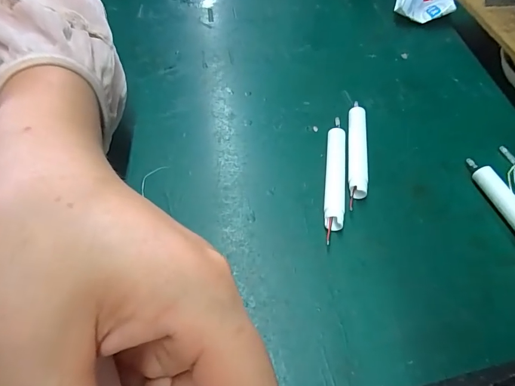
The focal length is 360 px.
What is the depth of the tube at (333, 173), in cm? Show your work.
Endpoints: (335, 118), (329, 244)
Real span ≈ 8.5 cm
Apparent span = √((335 - 329)² + (244 - 118)²) = 126 px
Depth = focal length · real span / apparent span = 360 · 8.5 / 126 = 24.3 cm
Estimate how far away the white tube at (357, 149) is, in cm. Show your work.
Endpoints: (357, 102), (357, 199)
Real span ≈ 7.0 cm
Apparent span = 199 - 102 = 97 px
Depth = focal length · real span / apparent span = 360 · 7.0 / 97 = 26.0 cm
